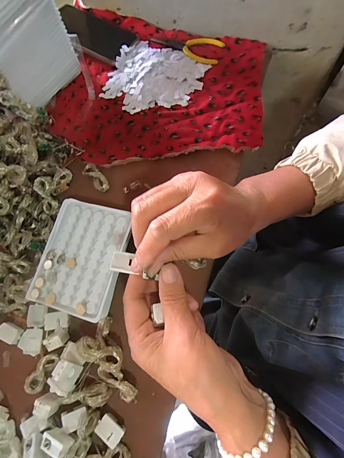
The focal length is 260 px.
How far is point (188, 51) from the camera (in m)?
0.424
